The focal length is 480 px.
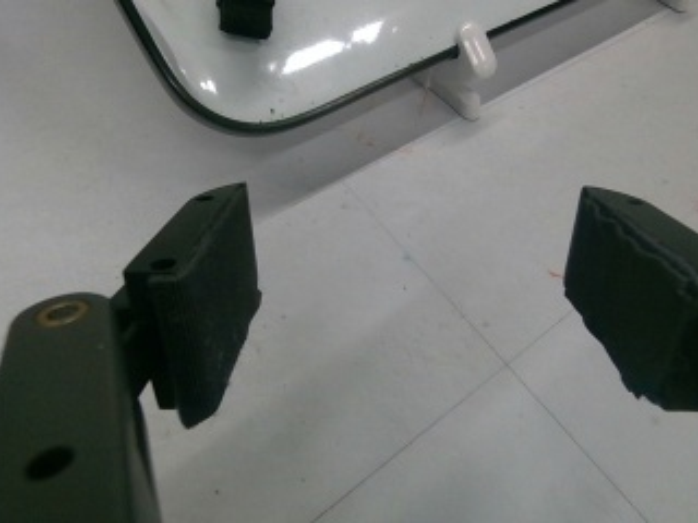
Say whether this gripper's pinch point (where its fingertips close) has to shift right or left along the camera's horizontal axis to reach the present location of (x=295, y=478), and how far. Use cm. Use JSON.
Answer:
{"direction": "left", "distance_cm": 2.7}

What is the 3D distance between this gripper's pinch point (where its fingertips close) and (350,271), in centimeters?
6.3

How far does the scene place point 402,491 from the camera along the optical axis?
131mm

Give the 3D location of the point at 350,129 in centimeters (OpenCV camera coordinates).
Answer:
(0.1, -5.7, 20.5)

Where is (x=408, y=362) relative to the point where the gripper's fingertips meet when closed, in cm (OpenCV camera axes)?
(0.7, 3.7, 4.3)

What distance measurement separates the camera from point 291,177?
19.0cm

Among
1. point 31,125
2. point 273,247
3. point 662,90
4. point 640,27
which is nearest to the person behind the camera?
point 273,247

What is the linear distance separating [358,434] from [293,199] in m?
0.09

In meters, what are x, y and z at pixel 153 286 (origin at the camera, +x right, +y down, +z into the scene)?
(-0.030, 0.004, 0.076)

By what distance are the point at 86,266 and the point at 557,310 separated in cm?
16.3

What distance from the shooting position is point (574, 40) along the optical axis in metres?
0.24

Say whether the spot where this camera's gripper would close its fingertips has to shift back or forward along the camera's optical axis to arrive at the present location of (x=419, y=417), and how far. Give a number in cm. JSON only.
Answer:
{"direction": "forward", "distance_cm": 3.4}

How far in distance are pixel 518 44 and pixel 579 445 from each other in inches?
7.82

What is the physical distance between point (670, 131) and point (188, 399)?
0.23 meters

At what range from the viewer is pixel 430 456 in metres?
0.14

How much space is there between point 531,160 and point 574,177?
0.02m

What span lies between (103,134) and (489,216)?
6.31 inches

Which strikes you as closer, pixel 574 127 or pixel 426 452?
pixel 426 452

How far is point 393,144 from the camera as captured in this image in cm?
20.1

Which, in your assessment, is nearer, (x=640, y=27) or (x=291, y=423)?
(x=291, y=423)

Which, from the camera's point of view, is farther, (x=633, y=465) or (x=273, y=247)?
(x=273, y=247)

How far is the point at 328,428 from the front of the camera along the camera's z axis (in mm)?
140

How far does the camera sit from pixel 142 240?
6.84 inches

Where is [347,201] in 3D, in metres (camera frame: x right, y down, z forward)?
(0.000, -0.023, 0.184)

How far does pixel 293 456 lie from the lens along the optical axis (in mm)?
136

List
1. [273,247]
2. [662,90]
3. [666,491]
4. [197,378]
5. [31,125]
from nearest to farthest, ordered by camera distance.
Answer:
[197,378], [666,491], [273,247], [31,125], [662,90]

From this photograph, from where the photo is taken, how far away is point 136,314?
80 mm
